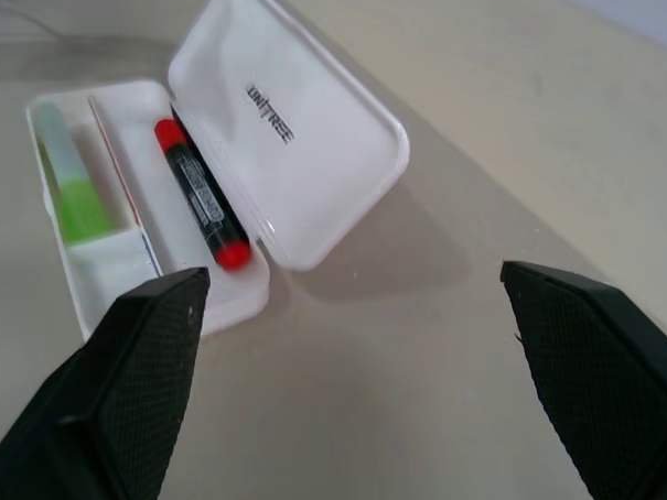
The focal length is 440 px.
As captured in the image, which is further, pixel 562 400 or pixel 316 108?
pixel 316 108

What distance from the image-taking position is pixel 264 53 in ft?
0.809

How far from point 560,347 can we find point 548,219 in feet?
0.809

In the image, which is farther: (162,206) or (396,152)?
(162,206)

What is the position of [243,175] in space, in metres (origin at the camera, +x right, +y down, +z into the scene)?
(-0.051, -0.042, 0.245)

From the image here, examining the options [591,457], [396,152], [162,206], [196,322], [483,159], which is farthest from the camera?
[483,159]

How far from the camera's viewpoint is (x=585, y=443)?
72mm

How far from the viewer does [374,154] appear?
193 mm

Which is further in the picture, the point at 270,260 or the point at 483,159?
the point at 483,159

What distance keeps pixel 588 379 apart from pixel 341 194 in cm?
14.4

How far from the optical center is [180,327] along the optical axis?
0.272 ft

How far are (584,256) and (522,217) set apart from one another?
0.045 m

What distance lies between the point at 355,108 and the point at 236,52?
0.348ft

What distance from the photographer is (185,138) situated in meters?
0.260

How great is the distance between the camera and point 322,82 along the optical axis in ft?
0.710

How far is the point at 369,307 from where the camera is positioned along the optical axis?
222mm

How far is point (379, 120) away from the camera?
0.193 metres

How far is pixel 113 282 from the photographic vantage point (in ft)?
0.687

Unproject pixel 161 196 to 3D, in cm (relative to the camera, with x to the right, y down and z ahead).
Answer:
(-10.0, -3.1, 24.9)

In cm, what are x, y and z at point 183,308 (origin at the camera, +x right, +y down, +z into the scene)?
(-3.0, 1.2, 8.5)

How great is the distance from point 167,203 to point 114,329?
19.5 centimetres

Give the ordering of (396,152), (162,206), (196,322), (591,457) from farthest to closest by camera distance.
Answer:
(162,206) > (396,152) > (196,322) > (591,457)

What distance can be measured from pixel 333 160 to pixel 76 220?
0.429ft
